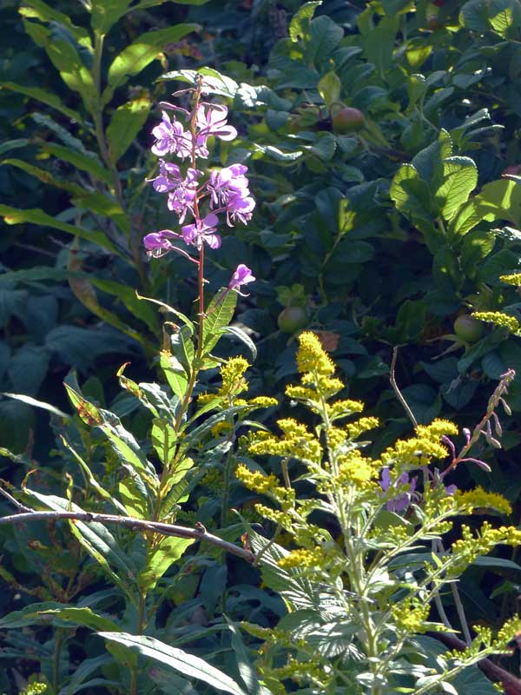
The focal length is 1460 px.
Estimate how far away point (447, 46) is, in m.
1.353
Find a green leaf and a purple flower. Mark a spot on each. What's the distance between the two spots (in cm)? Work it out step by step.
Green leaf: at (95, 542), depth: about 97.0 cm
Purple flower: at (184, 195), depth: about 93.5 cm
Offset across the image: about 23.6 cm
Depth offset = 97.0 - 93.5 = 3.5 cm
Distance = sqrt(offset across the image^2 + depth offset^2) = sqrt(23.6^2 + 3.5^2) = 23.9 cm
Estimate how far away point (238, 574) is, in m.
1.145
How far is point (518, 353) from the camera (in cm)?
105.0
